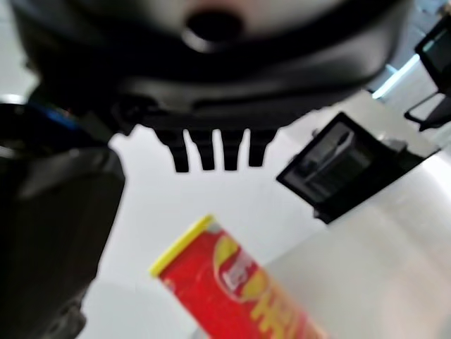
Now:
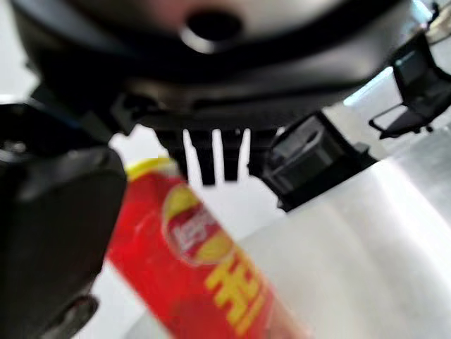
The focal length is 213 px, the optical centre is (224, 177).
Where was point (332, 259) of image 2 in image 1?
[368, 278]
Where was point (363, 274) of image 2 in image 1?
[395, 294]
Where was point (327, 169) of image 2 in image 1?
[366, 170]
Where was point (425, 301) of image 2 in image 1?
[444, 321]
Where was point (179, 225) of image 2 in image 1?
[226, 270]
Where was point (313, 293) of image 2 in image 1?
[351, 312]
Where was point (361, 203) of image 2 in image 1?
[394, 218]
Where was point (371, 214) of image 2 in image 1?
[403, 231]
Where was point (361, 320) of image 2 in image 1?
out of view
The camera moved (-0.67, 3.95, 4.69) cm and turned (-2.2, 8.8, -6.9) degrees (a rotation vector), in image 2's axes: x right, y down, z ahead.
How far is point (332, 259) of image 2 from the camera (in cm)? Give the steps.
Match in image 1: (368, 278)
Lens distortion: small
Without the rotation = (368, 278) rotated by (2.2, -8.8, 6.9) degrees = (312, 274)
Shift in x = 312 - 332 = -20 px
Pixels from centre = 312 - 224 = 88 px
Depth = (focal length * move right - pixels from centre * move ahead) / shift = (213 * (-0.67) - 88 * 4.69) / (-20) = (-142.71 - 412.72) / (-20) = -555.43 / (-20) = 27.8 cm
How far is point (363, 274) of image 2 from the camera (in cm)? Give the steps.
Match in image 1: (395, 294)
Lens distortion: small
Without the rotation = (395, 294) rotated by (2.2, -8.8, 6.9) degrees = (332, 289)
Shift in x = 332 - 363 = -31 px
Pixels from centre = 332 - 224 = 108 px
Depth = (focal length * move right - pixels from centre * move ahead) / shift = (213 * (-0.67) - 108 * 4.69) / (-31) = (-142.71 - 506.52) / (-31) = -649.23 / (-31) = 20.9 cm
